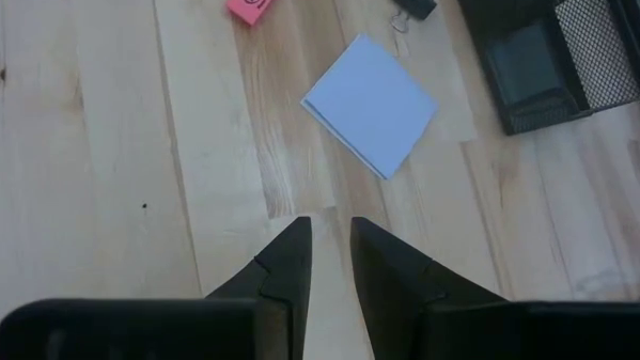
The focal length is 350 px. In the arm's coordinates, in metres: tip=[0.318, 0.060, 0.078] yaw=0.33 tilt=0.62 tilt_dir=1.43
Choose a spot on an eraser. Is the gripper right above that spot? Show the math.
Eraser: pixel (249, 1)
Going straight down, the gripper lands at: (263, 230)
Offset right in the image: about -0.014 m
Offset up in the image: about 0.141 m
Image right, in the arm's axes = (cos(yaw), sin(yaw)) = (cos(0.33), sin(0.33)) = (0.946, 0.324)
Image up, in the arm's axes = (-sin(yaw), cos(yaw)) = (-0.324, 0.946)
Move = offset right * image right + offset up * image up = -0.014 * (0.946, 0.324) + 0.141 * (-0.324, 0.946) = (-0.059, 0.129) m
Target = tip + move = (0.318, 0.060) + (-0.059, 0.129) = (0.259, 0.189) m
Length of the move = sqrt((-0.059)^2 + 0.129^2) = 0.142 m
Lined up (within 0.02 m)? 0.142 >= 0.02, so no
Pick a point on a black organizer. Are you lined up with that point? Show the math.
Black organizer: pixel (552, 25)
Going straight down, the gripper lands at: (263, 230)
Offset right in the image: about 0.265 m
Offset up in the image: about 0.186 m
Image right, in the arm's axes = (cos(yaw), sin(yaw)) = (cos(0.33), sin(0.33)) = (0.946, 0.324)
Image up, in the arm's axes = (-sin(yaw), cos(yaw)) = (-0.324, 0.946)
Move = offset right * image right + offset up * image up = 0.265 * (0.946, 0.324) + 0.186 * (-0.324, 0.946) = (0.190, 0.262) m
Target = tip + move = (0.318, 0.060) + (0.190, 0.262) = (0.508, 0.322) m
Length of the move = sqrt(0.190^2 + 0.262^2) = 0.324 m
Lined up (within 0.02 m)? 0.324 >= 0.02, so no
